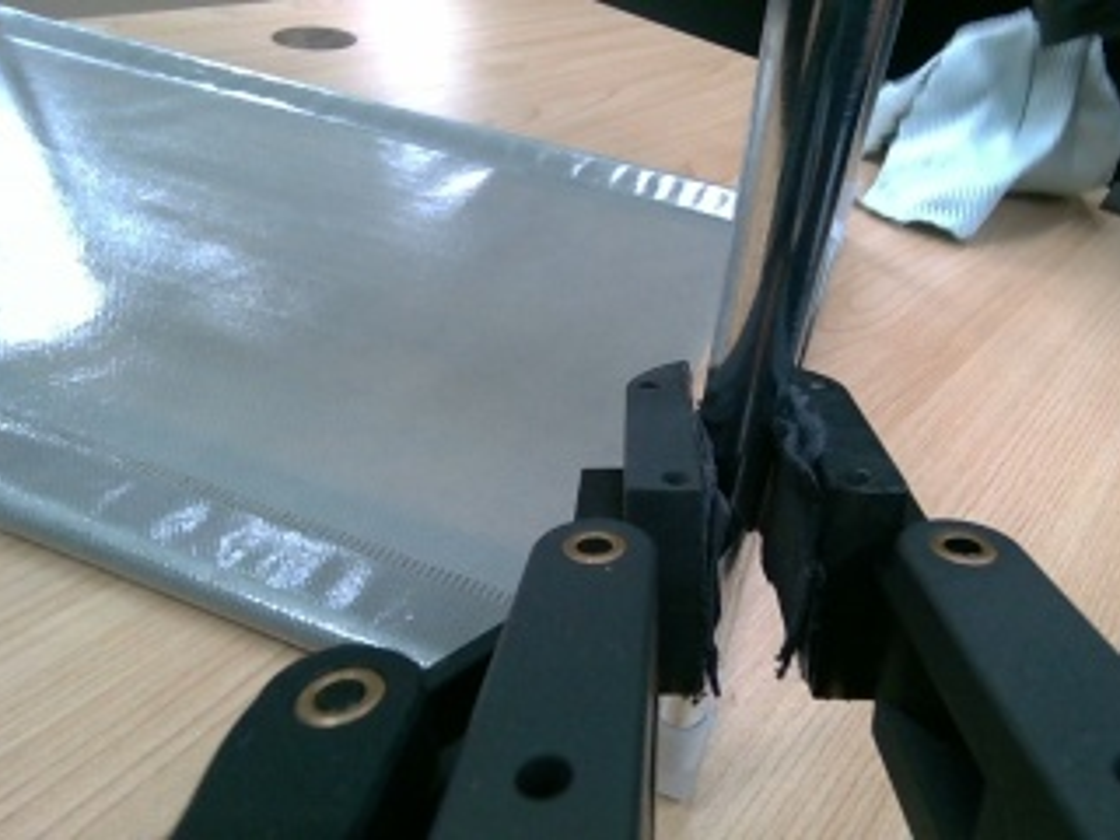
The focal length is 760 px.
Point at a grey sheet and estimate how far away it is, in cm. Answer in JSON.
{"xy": [295, 306], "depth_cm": 25.7}
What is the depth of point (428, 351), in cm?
24.7
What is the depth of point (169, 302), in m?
0.25
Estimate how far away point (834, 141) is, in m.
0.08
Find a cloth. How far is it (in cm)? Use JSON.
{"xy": [1006, 120], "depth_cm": 37.3}
